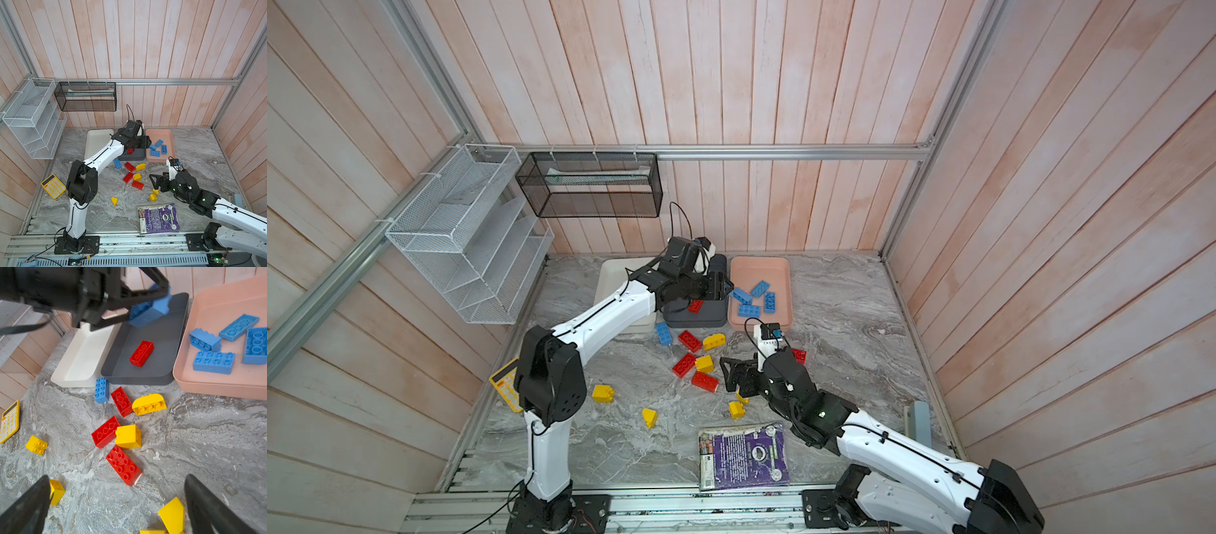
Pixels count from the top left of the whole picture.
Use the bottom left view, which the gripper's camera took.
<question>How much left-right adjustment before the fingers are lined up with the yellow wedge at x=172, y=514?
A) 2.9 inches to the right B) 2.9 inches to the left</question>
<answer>A) 2.9 inches to the right</answer>
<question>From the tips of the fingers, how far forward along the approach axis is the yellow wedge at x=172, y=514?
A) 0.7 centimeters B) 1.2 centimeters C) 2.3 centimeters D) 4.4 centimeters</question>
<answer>D) 4.4 centimeters</answer>
